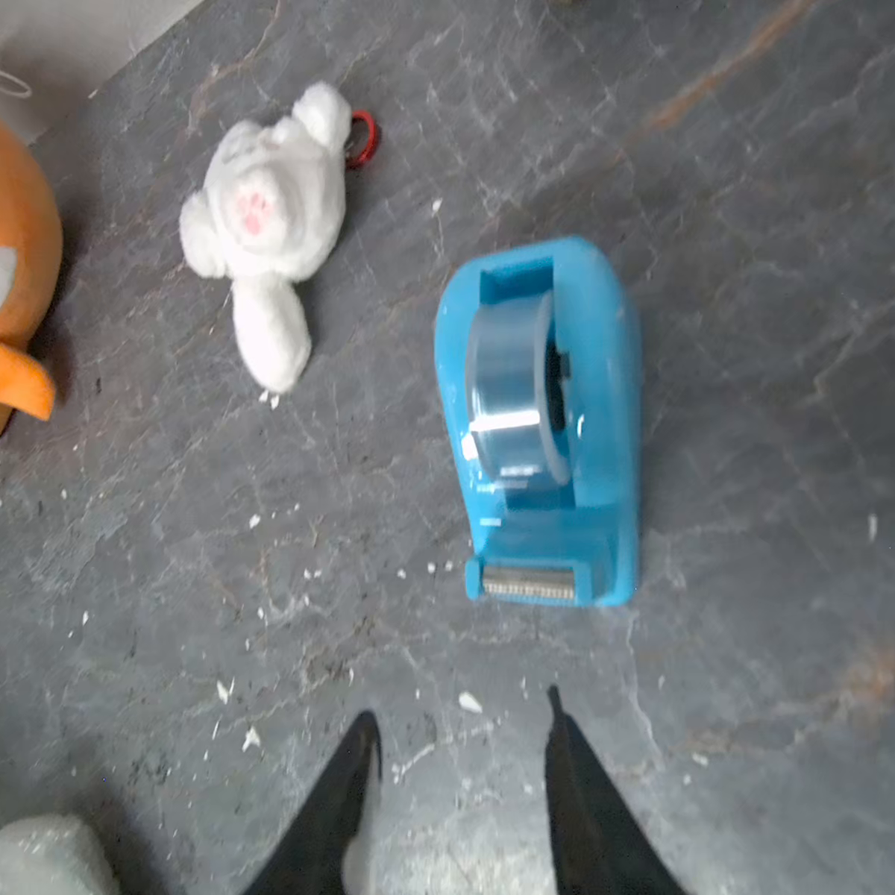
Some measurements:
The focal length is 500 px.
I'd like to know the width of the blue tape dispenser located at (537, 324). ~5.4 centimetres.
Give me the range from the camera to the blue tape dispenser located at (537, 324). ~12.5 centimetres.
